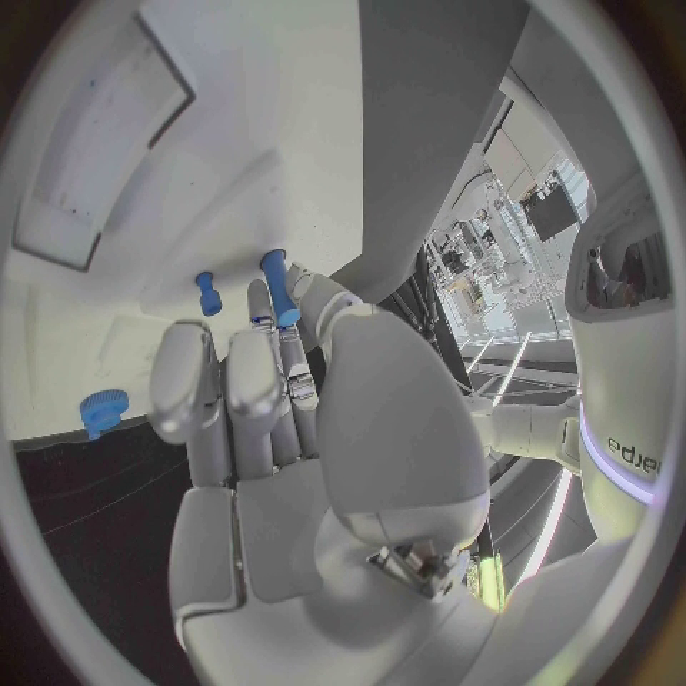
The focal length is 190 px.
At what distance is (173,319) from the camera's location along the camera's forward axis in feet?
0.361

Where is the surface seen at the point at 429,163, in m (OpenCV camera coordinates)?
(0.085, -0.131, 0.135)

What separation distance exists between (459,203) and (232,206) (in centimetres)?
251.1

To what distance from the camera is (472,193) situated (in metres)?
1.464

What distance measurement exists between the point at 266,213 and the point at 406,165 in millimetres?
115

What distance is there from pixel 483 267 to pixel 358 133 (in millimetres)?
3647

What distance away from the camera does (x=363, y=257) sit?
0.240m

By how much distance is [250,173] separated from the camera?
70mm

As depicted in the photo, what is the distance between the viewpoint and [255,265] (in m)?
0.125

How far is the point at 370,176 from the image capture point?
0.388 ft

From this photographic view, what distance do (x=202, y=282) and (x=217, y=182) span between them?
5.1 centimetres

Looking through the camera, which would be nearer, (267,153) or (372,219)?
(267,153)

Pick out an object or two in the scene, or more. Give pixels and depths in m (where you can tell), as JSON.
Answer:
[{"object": "gear", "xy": [102, 412]}, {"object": "board", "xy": [142, 257]}, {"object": "blue peg", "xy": [279, 286], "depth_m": 0.118}]

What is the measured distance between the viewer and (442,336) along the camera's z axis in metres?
1.260

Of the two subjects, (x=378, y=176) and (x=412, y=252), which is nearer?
(x=378, y=176)

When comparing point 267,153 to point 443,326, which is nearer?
point 267,153

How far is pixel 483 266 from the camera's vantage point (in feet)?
8.497

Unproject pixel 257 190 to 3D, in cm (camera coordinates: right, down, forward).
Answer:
(-3.9, -6.0, 8.0)
